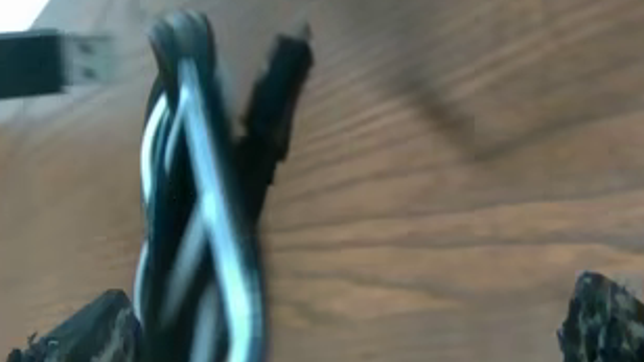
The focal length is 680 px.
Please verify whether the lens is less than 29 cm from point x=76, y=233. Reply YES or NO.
NO
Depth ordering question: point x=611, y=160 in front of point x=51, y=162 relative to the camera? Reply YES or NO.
YES
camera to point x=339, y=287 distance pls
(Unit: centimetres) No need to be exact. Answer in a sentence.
Point x=339, y=287 has a depth from the camera of 33 cm.
